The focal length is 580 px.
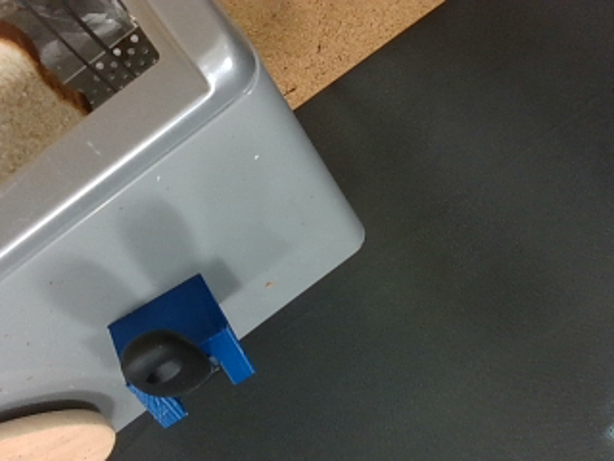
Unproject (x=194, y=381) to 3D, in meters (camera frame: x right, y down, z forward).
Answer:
(-0.047, 0.060, 0.230)

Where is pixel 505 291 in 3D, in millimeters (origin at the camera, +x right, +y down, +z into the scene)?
(156, 52, 486)

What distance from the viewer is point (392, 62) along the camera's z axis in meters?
0.620

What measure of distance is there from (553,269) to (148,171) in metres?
0.366

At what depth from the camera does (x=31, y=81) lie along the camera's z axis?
279mm

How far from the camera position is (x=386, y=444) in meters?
0.466

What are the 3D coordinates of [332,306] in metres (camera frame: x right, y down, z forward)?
(0.015, 0.071, 0.529)

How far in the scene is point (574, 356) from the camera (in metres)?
0.451

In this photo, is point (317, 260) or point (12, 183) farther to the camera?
point (317, 260)

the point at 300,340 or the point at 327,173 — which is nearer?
the point at 327,173

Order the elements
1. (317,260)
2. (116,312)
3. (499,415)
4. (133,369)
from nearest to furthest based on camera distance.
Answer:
(133,369)
(116,312)
(317,260)
(499,415)

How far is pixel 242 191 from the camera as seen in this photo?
0.864 ft

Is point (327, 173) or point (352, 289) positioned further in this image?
point (352, 289)

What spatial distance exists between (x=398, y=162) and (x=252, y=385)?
0.816ft

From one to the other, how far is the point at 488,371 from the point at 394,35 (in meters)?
0.350

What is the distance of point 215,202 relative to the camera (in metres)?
0.260

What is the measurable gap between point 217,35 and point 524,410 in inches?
14.46

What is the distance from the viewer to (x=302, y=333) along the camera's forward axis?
0.527 meters

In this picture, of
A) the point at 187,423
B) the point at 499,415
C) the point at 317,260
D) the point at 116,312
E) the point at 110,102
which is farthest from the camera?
the point at 187,423

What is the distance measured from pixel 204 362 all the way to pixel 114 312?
0.070 metres

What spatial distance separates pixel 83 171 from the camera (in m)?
0.216

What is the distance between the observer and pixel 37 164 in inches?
8.66

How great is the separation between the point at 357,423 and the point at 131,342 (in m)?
0.322
